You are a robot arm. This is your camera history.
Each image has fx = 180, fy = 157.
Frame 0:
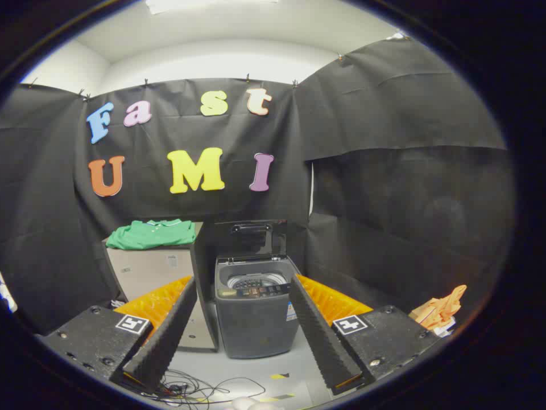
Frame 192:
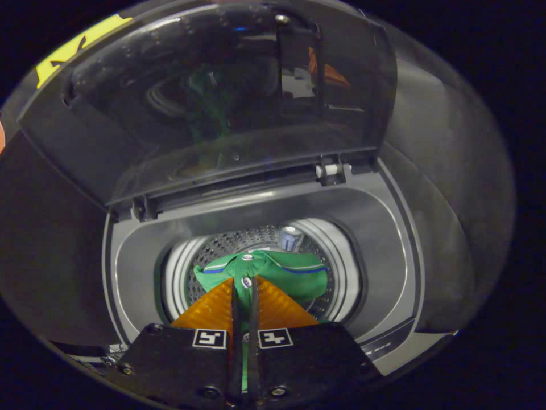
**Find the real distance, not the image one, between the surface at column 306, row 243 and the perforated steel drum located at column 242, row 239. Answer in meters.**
0.087 meters

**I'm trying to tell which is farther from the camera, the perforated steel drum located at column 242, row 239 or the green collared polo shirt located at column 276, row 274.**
The perforated steel drum

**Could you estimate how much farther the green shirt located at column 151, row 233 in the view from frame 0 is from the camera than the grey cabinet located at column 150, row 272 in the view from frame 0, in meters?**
0.077 meters

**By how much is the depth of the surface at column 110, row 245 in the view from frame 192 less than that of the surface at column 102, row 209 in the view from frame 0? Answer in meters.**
0.695 meters

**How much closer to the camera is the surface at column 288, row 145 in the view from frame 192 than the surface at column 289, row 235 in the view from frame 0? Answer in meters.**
1.140 meters

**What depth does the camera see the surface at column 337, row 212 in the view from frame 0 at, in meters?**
1.073 meters

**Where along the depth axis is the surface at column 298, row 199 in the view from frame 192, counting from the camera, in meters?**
0.189 meters

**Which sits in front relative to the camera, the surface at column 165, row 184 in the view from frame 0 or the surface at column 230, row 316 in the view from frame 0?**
The surface at column 230, row 316 in the view from frame 0

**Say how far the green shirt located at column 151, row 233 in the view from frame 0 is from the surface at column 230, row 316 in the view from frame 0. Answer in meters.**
0.483 meters

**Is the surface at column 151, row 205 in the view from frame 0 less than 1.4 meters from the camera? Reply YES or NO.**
YES

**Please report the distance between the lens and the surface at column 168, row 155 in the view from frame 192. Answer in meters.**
0.155 meters

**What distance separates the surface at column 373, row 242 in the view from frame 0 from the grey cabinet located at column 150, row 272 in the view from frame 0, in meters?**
1.009 meters

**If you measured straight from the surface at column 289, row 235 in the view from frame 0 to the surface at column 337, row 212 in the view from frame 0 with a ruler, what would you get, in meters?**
0.413 meters

